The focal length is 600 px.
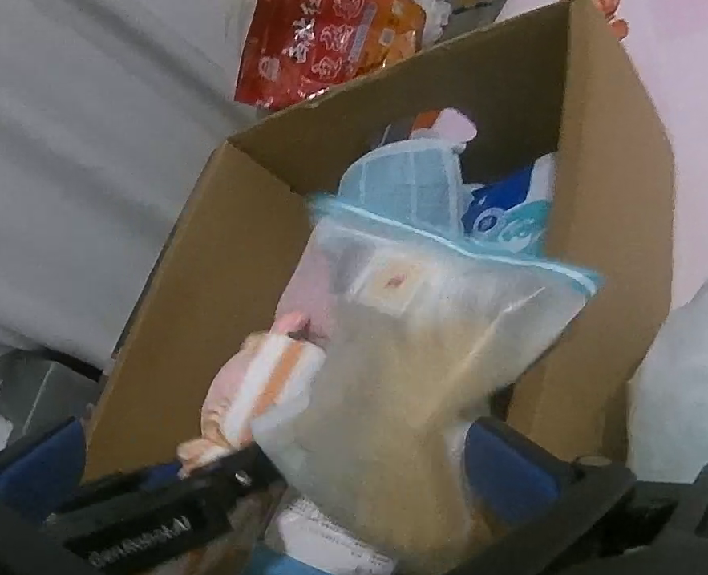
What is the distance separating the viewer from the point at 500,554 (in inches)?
2.66

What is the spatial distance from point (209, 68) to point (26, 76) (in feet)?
1.71

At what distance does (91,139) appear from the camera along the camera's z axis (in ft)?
4.41

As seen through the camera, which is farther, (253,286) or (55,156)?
(55,156)

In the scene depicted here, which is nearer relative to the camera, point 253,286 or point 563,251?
point 563,251

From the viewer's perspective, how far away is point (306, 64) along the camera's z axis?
4.706ft

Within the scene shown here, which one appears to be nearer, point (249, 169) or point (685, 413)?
point (685, 413)

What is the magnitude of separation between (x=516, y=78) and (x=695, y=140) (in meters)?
0.12

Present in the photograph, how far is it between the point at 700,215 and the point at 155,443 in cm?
34.4

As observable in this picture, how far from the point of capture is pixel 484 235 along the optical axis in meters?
0.29

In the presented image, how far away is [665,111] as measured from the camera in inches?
12.83

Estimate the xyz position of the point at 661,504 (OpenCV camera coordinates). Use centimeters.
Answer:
(4.8, 3.3, 7.9)

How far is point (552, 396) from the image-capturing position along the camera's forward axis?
0.17m

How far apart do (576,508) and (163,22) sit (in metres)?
1.65

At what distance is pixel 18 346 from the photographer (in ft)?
4.14

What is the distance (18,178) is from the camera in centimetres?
121.5

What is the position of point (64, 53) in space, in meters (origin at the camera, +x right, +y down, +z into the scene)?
(-0.713, -0.597, 1.300)

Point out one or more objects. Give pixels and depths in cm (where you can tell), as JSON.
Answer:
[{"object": "cardboard box", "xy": [610, 179], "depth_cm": 21.3}, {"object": "clear plastic bag", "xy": [418, 371]}]
